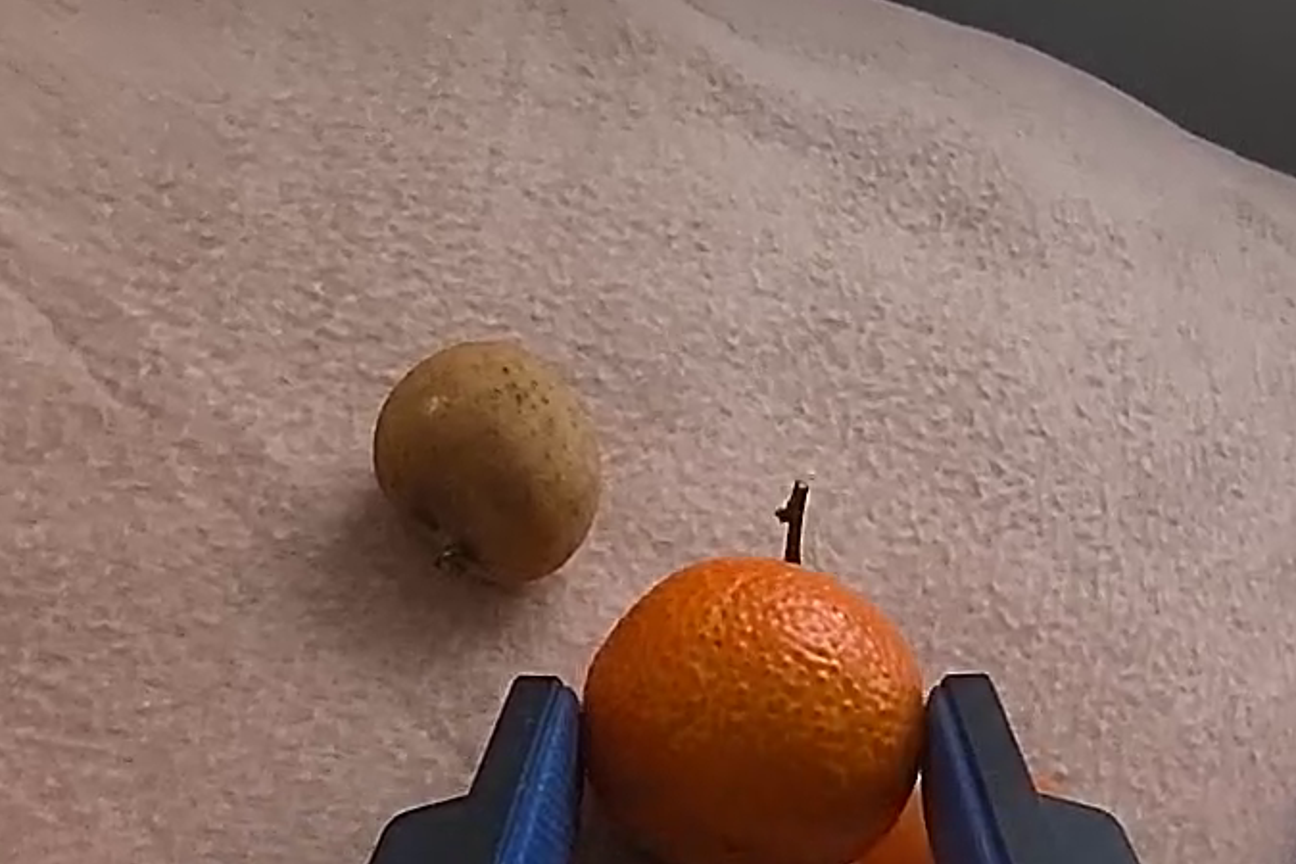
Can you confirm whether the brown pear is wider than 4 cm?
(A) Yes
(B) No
(B)
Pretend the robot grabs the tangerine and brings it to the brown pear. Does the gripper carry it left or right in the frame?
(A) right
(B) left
(B)
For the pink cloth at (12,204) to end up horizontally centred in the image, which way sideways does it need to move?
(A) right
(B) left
(A)
